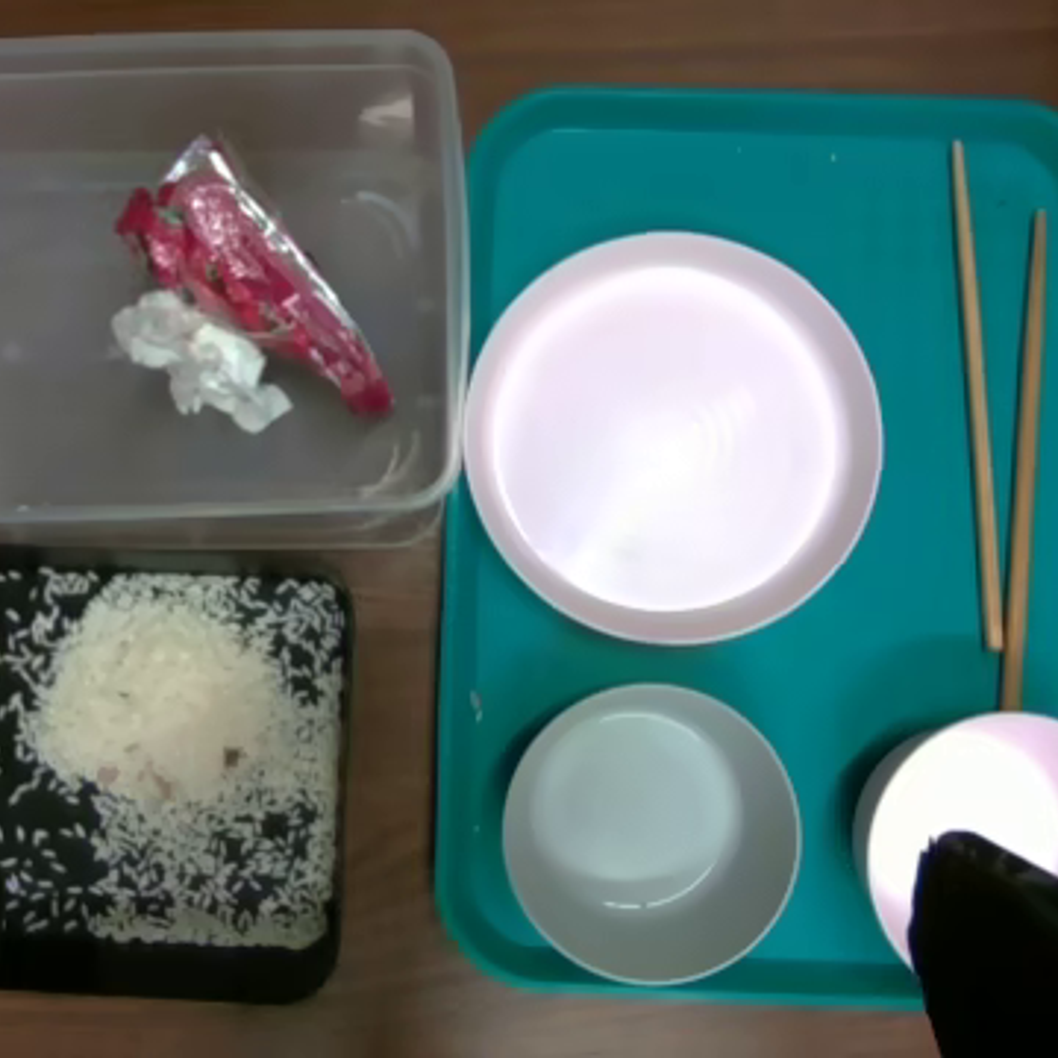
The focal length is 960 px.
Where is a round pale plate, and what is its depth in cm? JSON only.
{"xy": [674, 436], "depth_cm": 44.1}
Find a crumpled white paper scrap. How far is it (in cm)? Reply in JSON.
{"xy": [201, 360], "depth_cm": 40.7}
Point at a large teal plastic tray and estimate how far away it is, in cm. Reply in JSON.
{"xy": [697, 163], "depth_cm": 45.6}
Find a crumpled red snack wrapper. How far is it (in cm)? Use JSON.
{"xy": [254, 280], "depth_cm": 39.0}
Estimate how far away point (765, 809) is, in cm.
40.4
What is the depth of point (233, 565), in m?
0.439
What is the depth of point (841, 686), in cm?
43.4
